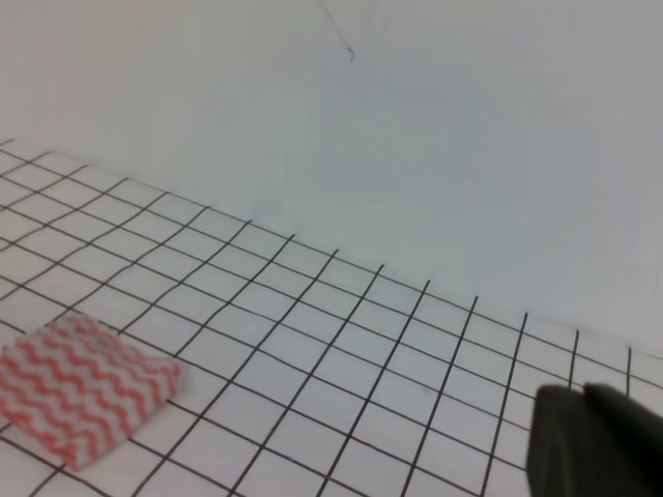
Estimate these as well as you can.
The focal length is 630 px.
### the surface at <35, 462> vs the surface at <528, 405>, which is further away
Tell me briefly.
The surface at <528, 405> sits farther back.

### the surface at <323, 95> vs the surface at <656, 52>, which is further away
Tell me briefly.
The surface at <323, 95> sits farther back.

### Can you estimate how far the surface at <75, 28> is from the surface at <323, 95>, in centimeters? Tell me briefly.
roughly 26.2 centimetres

